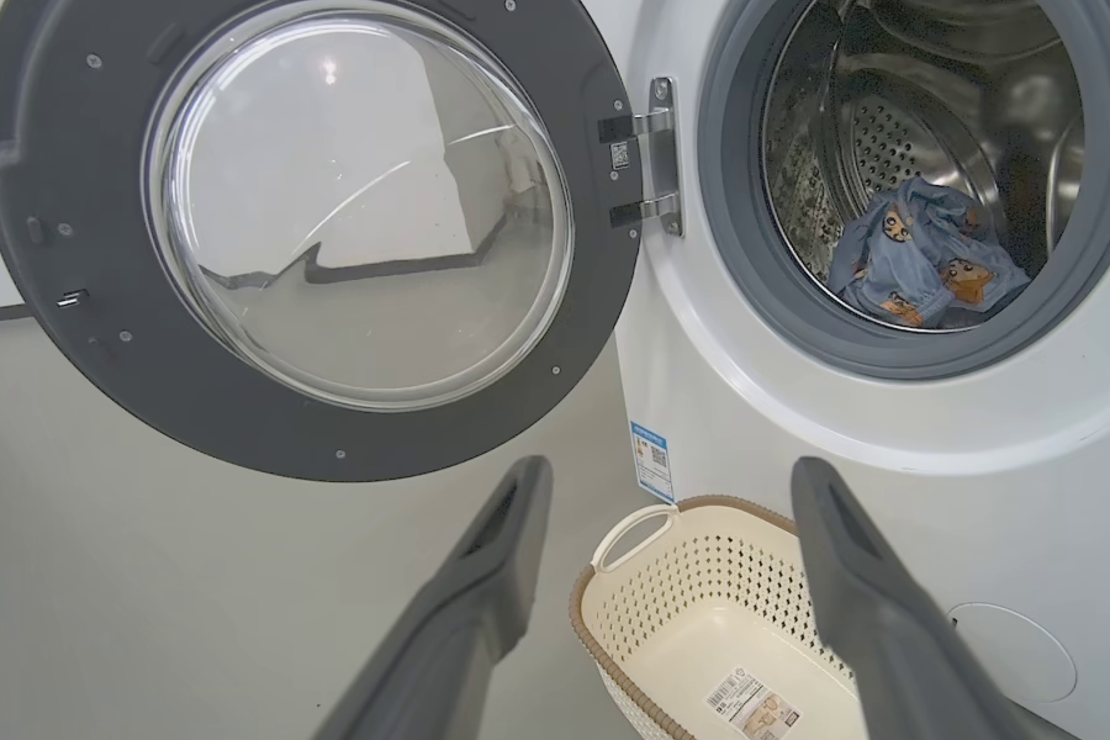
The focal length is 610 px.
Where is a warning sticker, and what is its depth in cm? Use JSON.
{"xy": [743, 699], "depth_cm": 55.3}
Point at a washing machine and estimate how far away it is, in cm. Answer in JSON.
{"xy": [375, 159], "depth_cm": 39.1}
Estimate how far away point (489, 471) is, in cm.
88.7
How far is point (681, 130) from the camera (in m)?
0.52
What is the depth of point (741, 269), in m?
0.54
